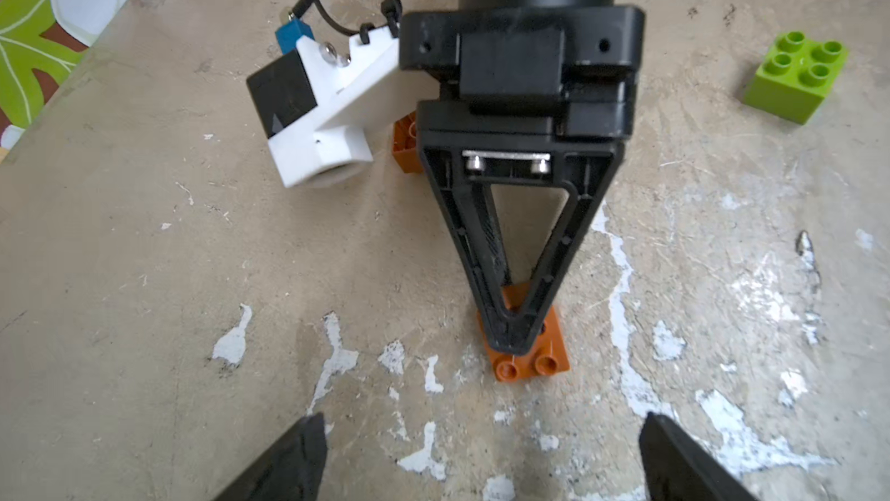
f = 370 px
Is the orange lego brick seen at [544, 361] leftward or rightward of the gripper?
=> Right.
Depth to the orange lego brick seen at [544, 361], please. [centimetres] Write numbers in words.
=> Sixteen centimetres.
